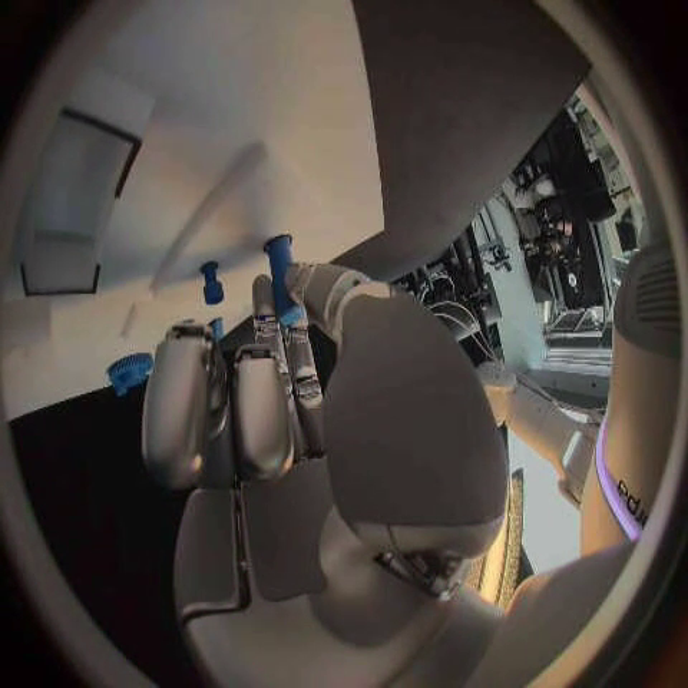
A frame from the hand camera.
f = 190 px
dist the point at x=392, y=240 to the point at x=442, y=215 (millimeters)? Answer in JSON. Answer: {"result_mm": 83}
nearer the camera? the point at x=370, y=261 or the point at x=324, y=138
Answer in JSON. Answer: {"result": "point at x=324, y=138"}
Is it the point at x=442, y=215 or the point at x=427, y=247 that's farther from the camera? Answer in JSON. Answer: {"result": "point at x=427, y=247"}
Please tell me the depth of the point at x=392, y=240 as seen from the camera. In millimeters, please. Answer in JSON. Answer: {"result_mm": 253}
depth from camera for the point at x=251, y=149
In millimeters, please. Answer in JSON. Answer: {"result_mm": 63}
For the log: distance between the point at x=324, y=138 and the point at x=370, y=261 (millimeters)? Answer in JSON. Answer: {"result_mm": 236}
